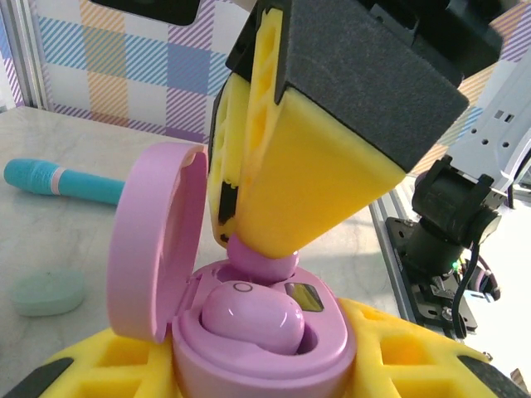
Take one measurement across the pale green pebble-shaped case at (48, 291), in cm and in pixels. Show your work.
True size ≈ 4.0 cm
Endpoints: (46, 271), (51, 315)
Apparent size = √((51 − 46)² + (315 − 271)²) = 44 px
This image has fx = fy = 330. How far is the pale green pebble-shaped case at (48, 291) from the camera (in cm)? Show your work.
Distance from the camera = focal length × true size ÷ apparent size = 330 × 4.0 ÷ 44 = 30.0 cm
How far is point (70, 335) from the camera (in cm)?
28.6
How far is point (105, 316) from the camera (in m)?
0.307
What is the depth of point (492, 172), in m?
0.336
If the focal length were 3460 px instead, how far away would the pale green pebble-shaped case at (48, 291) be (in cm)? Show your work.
Distance from the camera = focal length × true size ÷ apparent size = 3460 × 4.0 ÷ 44 = 314.5 cm
